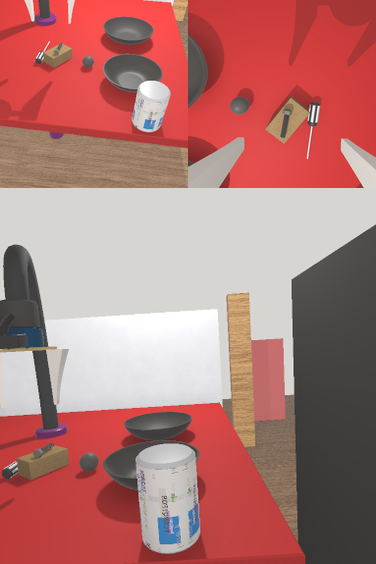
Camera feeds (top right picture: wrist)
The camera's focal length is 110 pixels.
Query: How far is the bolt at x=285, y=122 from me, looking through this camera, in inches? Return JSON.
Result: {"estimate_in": 8.3}
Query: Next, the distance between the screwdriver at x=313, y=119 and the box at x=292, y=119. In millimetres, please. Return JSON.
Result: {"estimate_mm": 46}
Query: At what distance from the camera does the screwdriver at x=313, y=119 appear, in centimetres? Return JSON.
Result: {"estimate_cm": 23.1}
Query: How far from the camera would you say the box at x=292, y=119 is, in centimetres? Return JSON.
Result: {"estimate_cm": 22.2}
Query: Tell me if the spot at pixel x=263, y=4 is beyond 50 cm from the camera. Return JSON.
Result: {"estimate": false}
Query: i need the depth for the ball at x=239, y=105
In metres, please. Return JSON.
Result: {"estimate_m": 0.231}
